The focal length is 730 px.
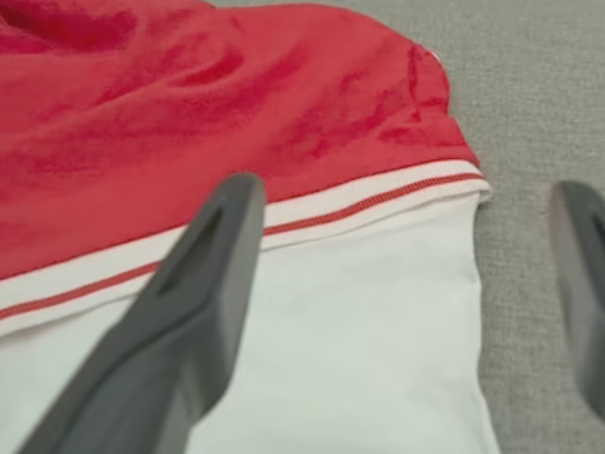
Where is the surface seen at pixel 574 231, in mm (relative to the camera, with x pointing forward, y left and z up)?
(92, -35, -1)

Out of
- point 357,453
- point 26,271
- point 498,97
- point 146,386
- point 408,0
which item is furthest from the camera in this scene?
point 408,0

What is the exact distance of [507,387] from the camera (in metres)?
0.176

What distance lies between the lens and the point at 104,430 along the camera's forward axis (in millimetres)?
72

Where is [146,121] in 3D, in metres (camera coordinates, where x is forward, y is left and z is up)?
(0.249, 0.051, 0.035)

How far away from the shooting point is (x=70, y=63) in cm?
27.9

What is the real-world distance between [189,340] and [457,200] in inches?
5.76

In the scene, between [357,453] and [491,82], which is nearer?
[357,453]

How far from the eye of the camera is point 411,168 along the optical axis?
0.225 meters

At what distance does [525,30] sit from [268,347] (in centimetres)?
20.6

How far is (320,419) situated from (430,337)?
3.2 centimetres

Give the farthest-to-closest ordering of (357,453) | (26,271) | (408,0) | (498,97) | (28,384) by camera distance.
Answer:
(408,0)
(498,97)
(26,271)
(28,384)
(357,453)

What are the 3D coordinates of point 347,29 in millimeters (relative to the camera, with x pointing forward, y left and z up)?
(276, -17, 76)

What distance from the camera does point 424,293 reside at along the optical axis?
188mm

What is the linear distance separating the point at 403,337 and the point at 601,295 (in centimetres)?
10.1

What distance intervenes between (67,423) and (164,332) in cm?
1.3

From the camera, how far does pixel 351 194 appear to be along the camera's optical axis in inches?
8.72

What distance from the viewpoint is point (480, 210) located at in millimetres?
222

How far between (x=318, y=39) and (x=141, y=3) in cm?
7.0

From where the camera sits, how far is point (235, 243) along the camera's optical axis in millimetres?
94

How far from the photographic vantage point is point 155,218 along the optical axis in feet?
0.732

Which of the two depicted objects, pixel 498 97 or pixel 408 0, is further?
pixel 408 0
